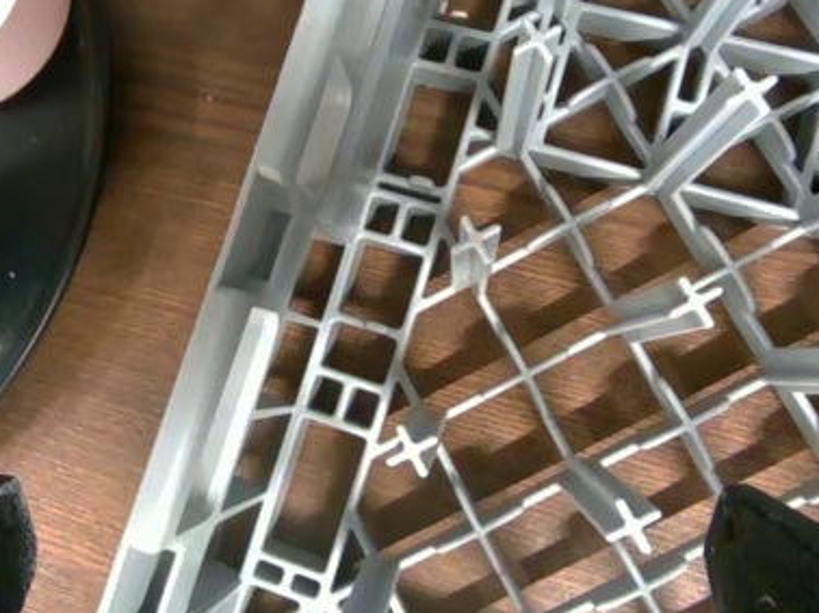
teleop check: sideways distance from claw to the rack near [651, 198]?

right: 4.0 in

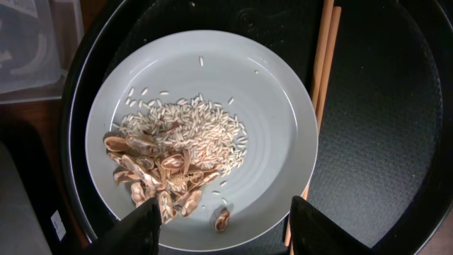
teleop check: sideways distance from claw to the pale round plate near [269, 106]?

right: 1.5 in

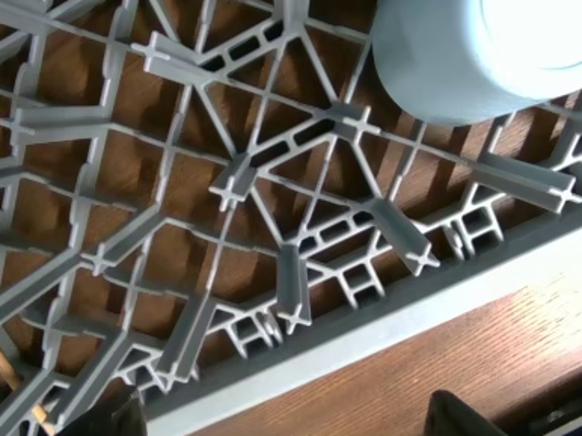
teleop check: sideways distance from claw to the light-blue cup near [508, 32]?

right: 2.6 in

